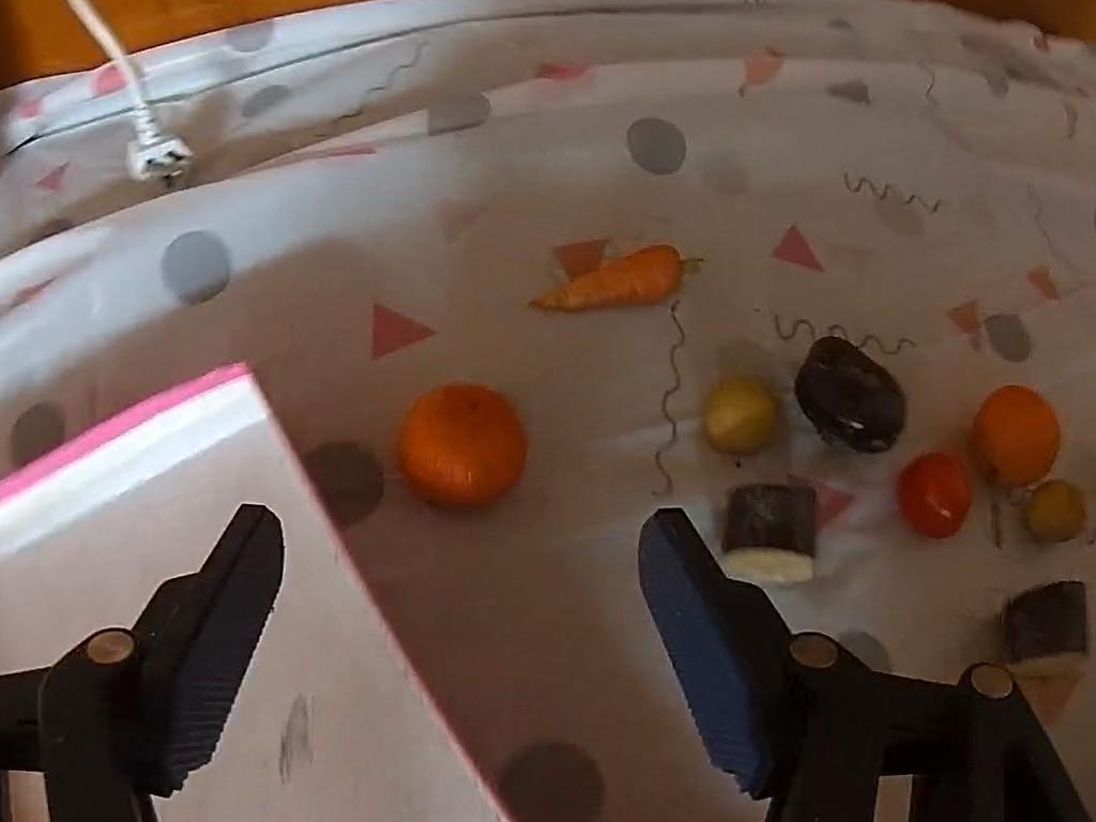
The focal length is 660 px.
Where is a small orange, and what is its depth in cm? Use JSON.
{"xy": [462, 445], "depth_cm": 18.7}
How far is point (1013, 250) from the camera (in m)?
0.263
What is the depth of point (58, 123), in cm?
34.8
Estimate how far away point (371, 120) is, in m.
0.324
